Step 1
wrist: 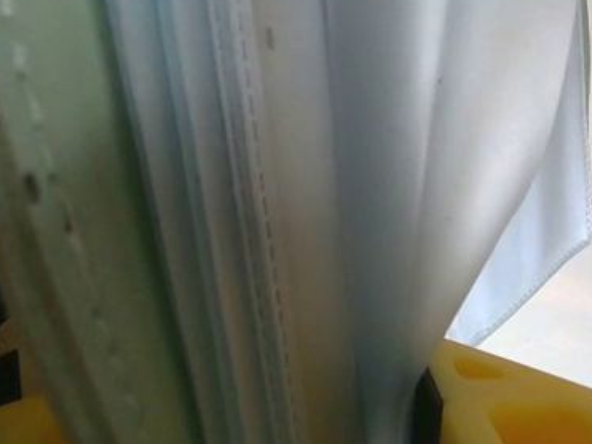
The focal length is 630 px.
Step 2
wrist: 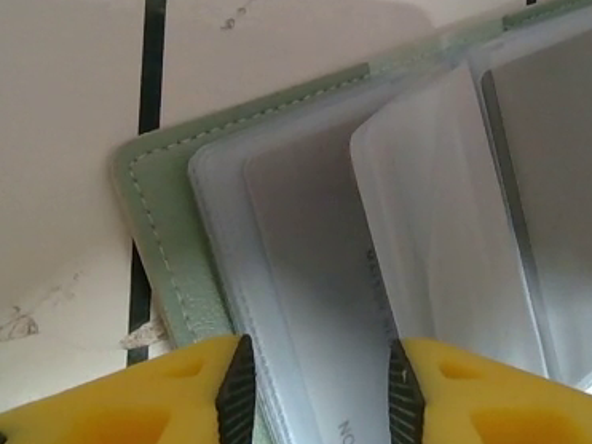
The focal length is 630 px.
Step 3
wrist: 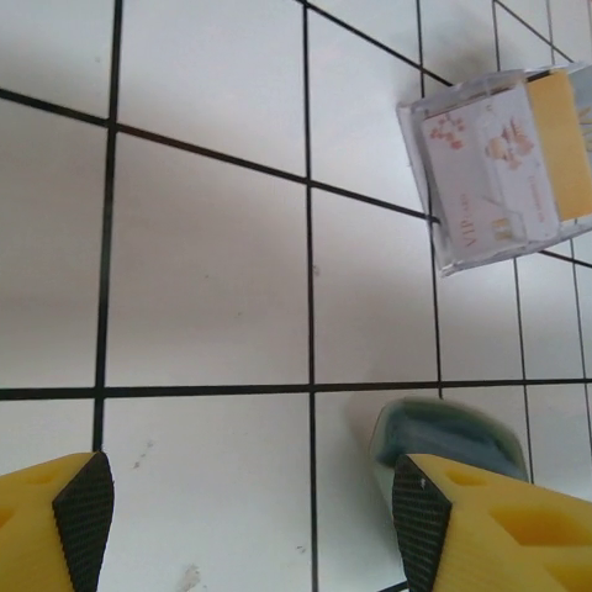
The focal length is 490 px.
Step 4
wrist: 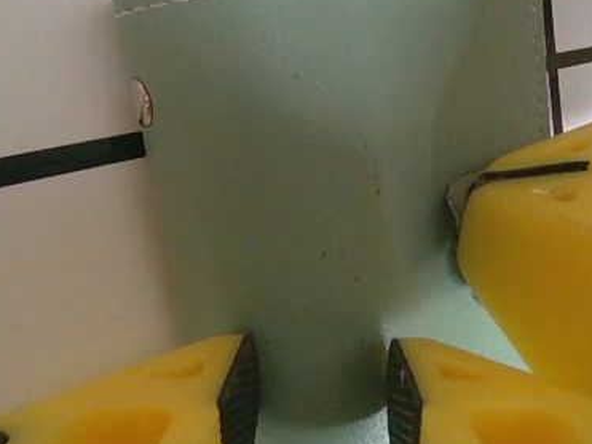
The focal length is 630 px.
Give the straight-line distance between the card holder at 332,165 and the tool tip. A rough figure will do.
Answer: The fingertips are 3 centimetres from the card holder at 332,165.
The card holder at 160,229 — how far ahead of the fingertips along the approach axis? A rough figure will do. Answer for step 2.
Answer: About 3 centimetres.
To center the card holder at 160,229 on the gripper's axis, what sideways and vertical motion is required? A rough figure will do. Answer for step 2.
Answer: Approximately 3 centimetres left and 0 centimetres up.
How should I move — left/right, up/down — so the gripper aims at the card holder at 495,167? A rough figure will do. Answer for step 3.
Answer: Adjust 14 centimetres right and 2 centimetres up.
